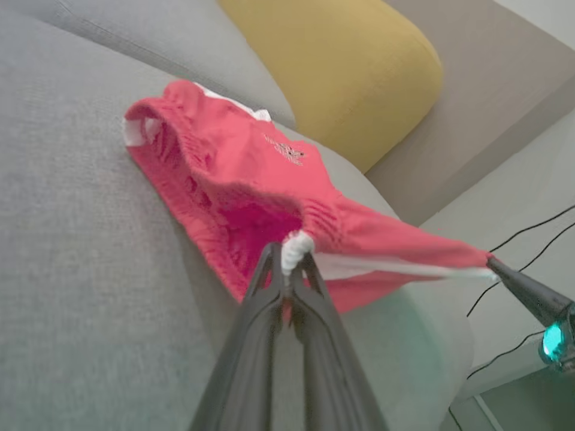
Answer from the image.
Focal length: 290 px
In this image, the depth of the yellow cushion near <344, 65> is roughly 29 in.
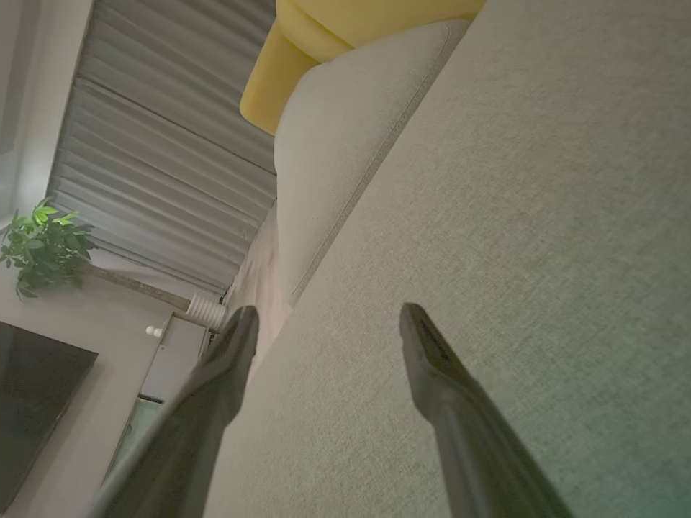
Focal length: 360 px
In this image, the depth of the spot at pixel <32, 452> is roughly 71 in.
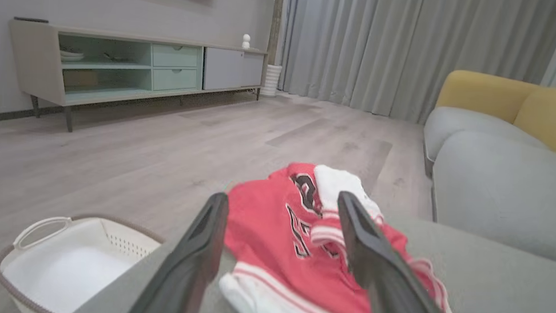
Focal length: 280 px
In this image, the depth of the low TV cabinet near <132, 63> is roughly 68 in.
